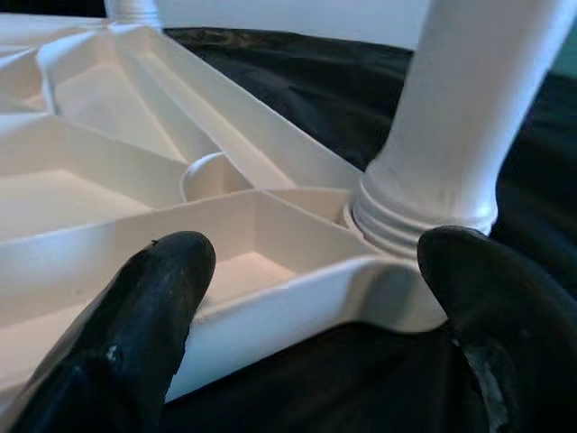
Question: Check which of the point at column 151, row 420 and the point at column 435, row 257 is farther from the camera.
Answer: the point at column 435, row 257

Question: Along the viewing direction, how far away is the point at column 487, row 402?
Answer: ~73 millimetres

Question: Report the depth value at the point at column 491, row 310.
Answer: ~73 millimetres

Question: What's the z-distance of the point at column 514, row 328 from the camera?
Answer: ~66 millimetres

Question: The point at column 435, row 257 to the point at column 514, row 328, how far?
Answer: ~28 millimetres

